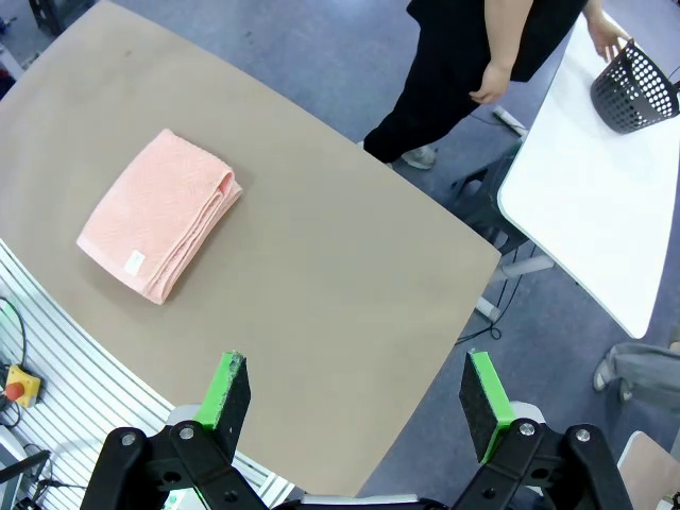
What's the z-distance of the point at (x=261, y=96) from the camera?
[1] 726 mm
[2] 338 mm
1
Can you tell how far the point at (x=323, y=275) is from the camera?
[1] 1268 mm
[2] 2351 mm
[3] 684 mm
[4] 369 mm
3
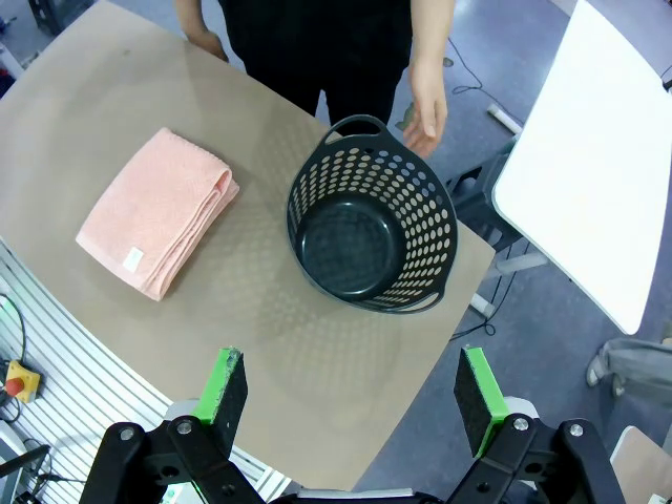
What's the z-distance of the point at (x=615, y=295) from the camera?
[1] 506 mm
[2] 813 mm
2
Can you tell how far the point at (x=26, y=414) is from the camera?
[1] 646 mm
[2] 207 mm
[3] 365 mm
1
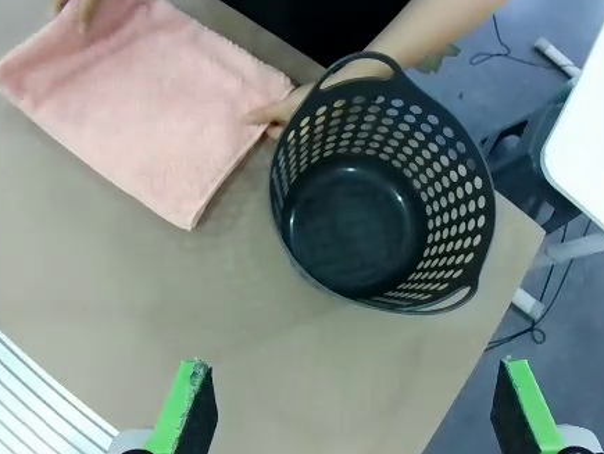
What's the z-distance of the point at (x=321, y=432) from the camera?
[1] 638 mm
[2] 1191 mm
1
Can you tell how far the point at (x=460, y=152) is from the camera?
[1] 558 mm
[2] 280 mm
1
